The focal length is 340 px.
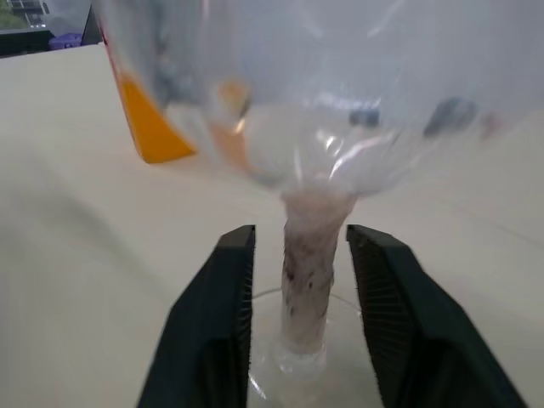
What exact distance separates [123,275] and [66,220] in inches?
2.51

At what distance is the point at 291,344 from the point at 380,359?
3.3cm

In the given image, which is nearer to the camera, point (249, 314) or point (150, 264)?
point (249, 314)

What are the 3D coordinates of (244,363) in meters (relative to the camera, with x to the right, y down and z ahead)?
(-0.005, 0.032, 0.067)

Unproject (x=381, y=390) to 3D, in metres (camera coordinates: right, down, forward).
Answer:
(0.025, 0.041, 0.073)

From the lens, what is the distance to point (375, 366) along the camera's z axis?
0.249ft

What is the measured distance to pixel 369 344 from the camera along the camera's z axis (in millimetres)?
80

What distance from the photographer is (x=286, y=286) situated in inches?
3.64

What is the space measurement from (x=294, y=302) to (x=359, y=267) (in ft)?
0.066

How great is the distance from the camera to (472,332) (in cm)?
6.2

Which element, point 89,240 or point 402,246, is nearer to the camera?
point 402,246

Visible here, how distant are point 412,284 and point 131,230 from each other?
0.518ft

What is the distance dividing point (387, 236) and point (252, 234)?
1.33 inches

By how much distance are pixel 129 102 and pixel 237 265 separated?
0.180 metres

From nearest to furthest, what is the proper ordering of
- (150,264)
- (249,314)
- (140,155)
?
(249,314) < (150,264) < (140,155)

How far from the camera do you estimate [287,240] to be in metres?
0.087

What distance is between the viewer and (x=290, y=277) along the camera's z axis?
8.9 cm

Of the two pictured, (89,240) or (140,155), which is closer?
(89,240)

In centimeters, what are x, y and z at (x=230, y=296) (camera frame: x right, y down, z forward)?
(-0.7, 1.8, 6.5)

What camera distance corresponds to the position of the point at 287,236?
86 millimetres

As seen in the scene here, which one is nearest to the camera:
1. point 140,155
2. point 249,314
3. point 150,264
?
point 249,314

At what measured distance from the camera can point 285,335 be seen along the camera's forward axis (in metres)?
0.099

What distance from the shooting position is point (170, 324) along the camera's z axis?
63mm
